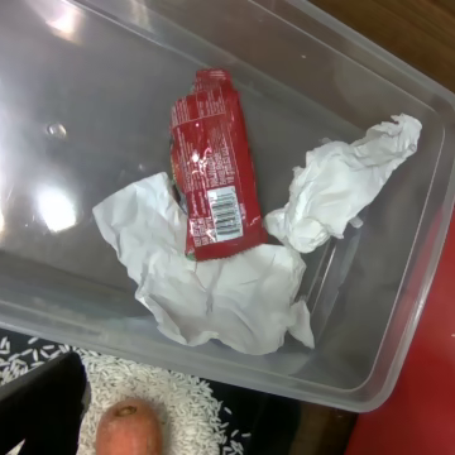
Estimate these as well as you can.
The hand-frame displacement from the fingertips to the red wrapper is 4.7 cm to the left, 0.1 cm up and 17.2 cm forward.
Projected onto the approach axis, the distance from the fingertips to the white napkin at (x=221, y=298) comes to 14.4 cm.
Measured sideways from the fingers, the position of the white napkin at (x=221, y=298) is 4.2 cm to the left.
